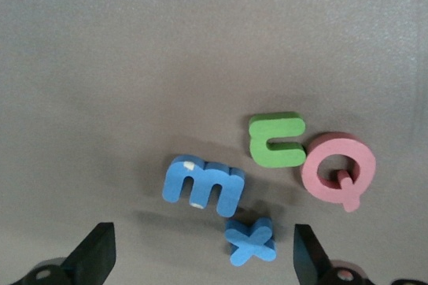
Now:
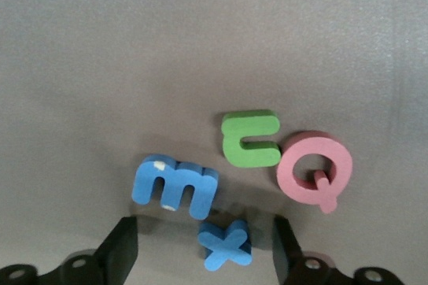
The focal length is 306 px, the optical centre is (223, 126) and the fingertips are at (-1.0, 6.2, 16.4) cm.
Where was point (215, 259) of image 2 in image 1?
[241, 255]
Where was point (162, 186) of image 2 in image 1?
[191, 185]
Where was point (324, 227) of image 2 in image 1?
[347, 224]
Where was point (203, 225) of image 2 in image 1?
[229, 222]
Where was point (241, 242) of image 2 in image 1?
[266, 239]
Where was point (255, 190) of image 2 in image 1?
[279, 189]
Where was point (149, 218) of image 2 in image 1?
[177, 215]
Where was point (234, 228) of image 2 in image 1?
[259, 225]
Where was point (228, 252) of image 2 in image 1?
[254, 248]
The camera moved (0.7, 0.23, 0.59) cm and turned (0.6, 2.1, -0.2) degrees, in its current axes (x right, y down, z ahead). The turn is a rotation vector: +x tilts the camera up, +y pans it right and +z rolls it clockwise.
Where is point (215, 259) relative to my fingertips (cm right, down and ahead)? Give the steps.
Same point in image 1: (241, 255)
Lens distortion: small
With the camera's turn undone = (241, 255) rotated by (-0.6, -2.1, 0.2) degrees = (229, 259)
Disparity in x = 229 - 215 = 14 px
Pixels from centre = 229 - 223 = 6 px
Depth = (focal length * move right - pixels from centre * move ahead) / disparity = (306 * 0.7 - 6 * 0.59) / 14 = (214.2 - 3.54) / 14 = 210.66 / 14 = 15.0 cm
Right of the camera = (x - centre x) * depth / focal length = (215 - 223) * 15.0 / 306 = -0.4 cm
Down from the camera = (y - centre y) * depth / focal length = (259 - 126) * 15.0 / 306 = 6.5 cm
From the fingertips = (right, down, depth) - fingertips = (-0.4, 6.5, 15.0) - (-1.0, 6.2, 16.4) = (0.6, 0.3, -1.4) cm
Between the fingers? yes
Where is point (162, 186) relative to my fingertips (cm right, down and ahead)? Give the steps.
Same point in image 1: (191, 185)
Lens distortion: small
With the camera's turn undone = (191, 185) rotated by (-0.6, -2.1, 0.2) degrees = (179, 188)
Disparity in x = 179 - 162 = 17 px
Pixels from centre = 179 - 223 = -44 px
Depth = (focal length * move right - pixels from centre * move ahead) / disparity = (306 * 0.7 - (-44) * 0.59) / 17 = (214.2 - (-25.96)) / 17 = 240.16 / 17 = 14.1 cm
Right of the camera = (x - centre x) * depth / focal length = (162 - 223) * 14.1 / 306 = -2.8 cm
Down from the camera = (y - centre y) * depth / focal length = (186 - 126) * 14.1 / 306 = 2.8 cm
From the fingertips = (right, down, depth) - fingertips = (-2.8, 2.8, 14.1) - (-1.0, 6.2, 16.4) = (-1.8, -3.4, -2.3) cm
Between the fingers? no
